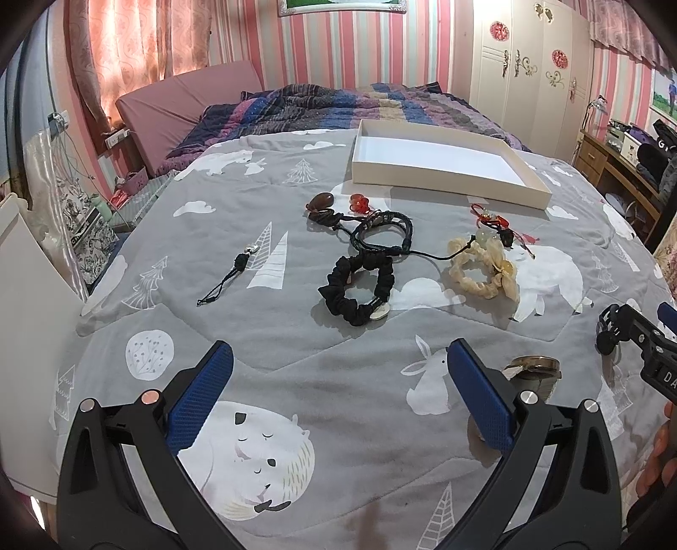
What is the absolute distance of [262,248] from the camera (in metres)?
0.274

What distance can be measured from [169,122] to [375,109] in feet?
4.402

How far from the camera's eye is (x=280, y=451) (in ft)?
0.465

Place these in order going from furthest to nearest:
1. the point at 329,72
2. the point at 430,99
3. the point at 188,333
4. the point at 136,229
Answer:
the point at 329,72
the point at 430,99
the point at 136,229
the point at 188,333

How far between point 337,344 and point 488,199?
31.0 centimetres

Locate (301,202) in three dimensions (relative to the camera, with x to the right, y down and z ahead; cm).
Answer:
(-4.8, -8.7, 33.1)

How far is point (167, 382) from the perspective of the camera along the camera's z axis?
0.170m

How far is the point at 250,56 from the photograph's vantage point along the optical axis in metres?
2.120

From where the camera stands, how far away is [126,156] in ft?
3.467

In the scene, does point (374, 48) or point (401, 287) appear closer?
point (401, 287)

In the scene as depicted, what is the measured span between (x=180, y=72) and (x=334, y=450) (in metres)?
2.295

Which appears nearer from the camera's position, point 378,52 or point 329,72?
point 378,52

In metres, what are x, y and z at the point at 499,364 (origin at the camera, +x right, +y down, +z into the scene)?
(0.132, 0.077, 0.175)

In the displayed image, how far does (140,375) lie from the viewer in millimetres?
170

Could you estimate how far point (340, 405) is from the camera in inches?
6.48

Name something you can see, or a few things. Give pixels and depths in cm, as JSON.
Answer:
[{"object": "small black corded charm", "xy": [236, 271], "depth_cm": 24.8}]

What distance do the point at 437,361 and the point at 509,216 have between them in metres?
0.254

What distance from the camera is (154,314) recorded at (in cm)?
21.6
